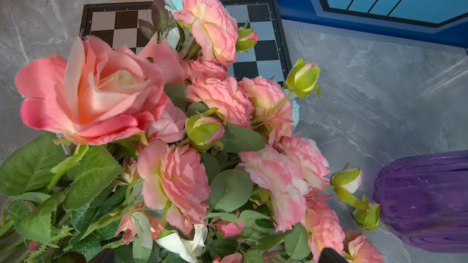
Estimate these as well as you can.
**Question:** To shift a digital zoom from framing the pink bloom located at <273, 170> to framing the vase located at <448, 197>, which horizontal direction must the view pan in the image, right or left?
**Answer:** right

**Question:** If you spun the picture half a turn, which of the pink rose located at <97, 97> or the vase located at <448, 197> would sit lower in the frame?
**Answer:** the pink rose

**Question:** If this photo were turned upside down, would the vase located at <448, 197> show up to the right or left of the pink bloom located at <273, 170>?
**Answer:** left

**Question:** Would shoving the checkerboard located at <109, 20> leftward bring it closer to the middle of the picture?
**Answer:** no

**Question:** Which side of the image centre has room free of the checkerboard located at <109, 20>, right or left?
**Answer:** right

